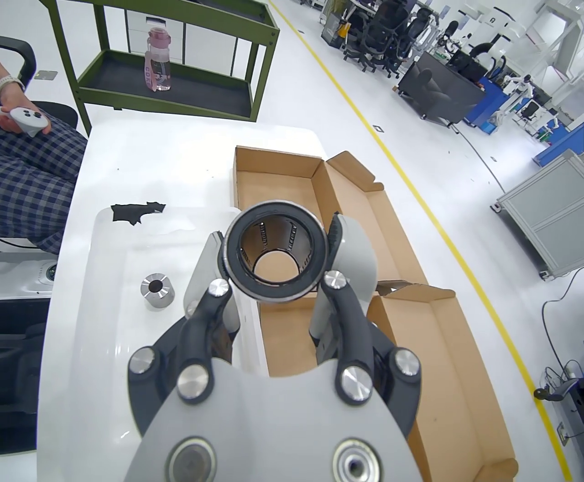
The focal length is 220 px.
Operator: The small steel cylinder at (157, 288) or the black-rimmed metal linear bearing at (276, 264), farther from camera? Use a full sentence.
Robot: Of the small steel cylinder at (157, 288) and the black-rimmed metal linear bearing at (276, 264), the one sitting further away is the black-rimmed metal linear bearing.
Operator: Compare the depth of pixel (443, 138) and pixel (154, 238). Which is farther? Use a full sentence.
Robot: Of pixel (443, 138) and pixel (154, 238), the one farther from the camera is pixel (443, 138).
Operator: depth from camera for pixel (519, 297)
No need to be exact. Use a full sentence.
Robot: From where the picture was taken, pixel (519, 297) is about 1.58m away.
